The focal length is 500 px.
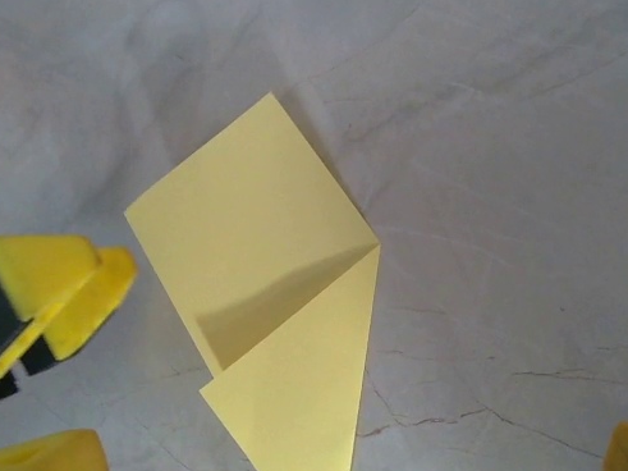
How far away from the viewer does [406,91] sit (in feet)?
0.693

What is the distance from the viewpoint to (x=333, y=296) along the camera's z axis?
0.697ft

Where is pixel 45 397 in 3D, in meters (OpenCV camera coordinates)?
(-0.186, 0.113, 0.353)

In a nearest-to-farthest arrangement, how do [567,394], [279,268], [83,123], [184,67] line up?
[567,394] → [279,268] → [184,67] → [83,123]

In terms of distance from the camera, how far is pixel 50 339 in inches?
10.10

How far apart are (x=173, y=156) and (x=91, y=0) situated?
201 millimetres

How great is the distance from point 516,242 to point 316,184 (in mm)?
94

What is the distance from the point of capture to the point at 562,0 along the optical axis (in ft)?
0.580

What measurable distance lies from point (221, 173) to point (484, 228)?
129 millimetres

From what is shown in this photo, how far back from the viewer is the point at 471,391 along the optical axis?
17.0 centimetres

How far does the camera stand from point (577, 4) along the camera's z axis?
0.567ft

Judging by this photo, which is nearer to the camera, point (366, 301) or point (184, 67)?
point (366, 301)

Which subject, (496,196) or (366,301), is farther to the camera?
(366,301)

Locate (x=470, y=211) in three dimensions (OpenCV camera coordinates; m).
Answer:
(0.058, -0.009, 0.183)

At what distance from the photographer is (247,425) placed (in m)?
0.213

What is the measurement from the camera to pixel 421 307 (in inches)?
7.39

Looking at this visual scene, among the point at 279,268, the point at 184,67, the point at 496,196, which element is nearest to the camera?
the point at 496,196

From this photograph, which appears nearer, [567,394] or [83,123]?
[567,394]

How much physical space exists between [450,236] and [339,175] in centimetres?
6.2

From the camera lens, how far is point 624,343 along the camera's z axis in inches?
5.64

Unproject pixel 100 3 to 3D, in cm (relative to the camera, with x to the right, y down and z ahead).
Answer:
(-16.4, -17.8, 40.7)

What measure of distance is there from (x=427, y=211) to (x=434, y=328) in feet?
0.148

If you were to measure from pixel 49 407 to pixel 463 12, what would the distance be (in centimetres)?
35.0
